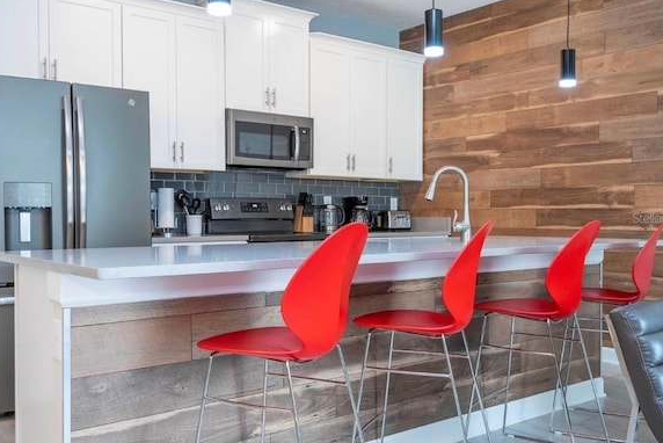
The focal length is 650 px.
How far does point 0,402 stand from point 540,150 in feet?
12.9

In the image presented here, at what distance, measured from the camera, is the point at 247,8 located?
4.58 m

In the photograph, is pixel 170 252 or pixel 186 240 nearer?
pixel 170 252

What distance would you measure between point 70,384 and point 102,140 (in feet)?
6.50

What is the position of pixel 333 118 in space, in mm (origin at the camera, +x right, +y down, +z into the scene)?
(14, -815, 5149)

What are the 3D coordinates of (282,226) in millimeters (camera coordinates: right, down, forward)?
(-384, 40, 5049)

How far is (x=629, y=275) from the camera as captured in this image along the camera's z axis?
14.5ft

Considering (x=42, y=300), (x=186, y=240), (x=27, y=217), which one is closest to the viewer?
(x=42, y=300)

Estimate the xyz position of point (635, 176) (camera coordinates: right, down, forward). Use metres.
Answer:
(2.03, -0.30, 4.37)

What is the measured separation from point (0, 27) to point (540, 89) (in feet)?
12.0

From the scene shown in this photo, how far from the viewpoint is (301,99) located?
16.2 feet

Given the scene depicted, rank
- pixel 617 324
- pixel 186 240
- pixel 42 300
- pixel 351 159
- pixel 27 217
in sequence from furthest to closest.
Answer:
pixel 351 159
pixel 186 240
pixel 27 217
pixel 42 300
pixel 617 324

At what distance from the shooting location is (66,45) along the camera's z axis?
382 cm

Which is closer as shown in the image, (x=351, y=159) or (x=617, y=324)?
(x=617, y=324)

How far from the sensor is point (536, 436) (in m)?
3.13

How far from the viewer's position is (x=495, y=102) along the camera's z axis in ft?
17.1

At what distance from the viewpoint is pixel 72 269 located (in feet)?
5.65

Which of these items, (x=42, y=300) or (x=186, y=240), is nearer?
(x=42, y=300)

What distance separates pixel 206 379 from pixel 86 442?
1.32 feet

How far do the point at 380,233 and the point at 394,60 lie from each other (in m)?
1.53

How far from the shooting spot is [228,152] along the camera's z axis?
14.8 ft

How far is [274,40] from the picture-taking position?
4.74m

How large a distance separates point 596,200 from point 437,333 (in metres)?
2.81
